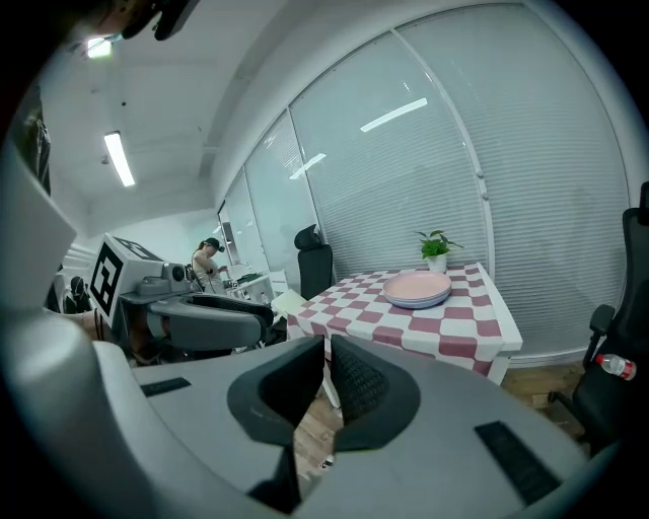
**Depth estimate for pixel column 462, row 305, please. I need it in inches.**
It's about 14.4 in away.

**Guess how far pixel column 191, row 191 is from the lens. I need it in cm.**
Depth: 281.2 cm.

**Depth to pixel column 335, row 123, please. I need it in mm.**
911 mm, roughly.

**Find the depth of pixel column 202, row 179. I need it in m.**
I'd say 2.943 m.

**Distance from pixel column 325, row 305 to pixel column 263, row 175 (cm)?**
165.7 cm or so.

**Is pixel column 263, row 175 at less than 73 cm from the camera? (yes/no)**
No.

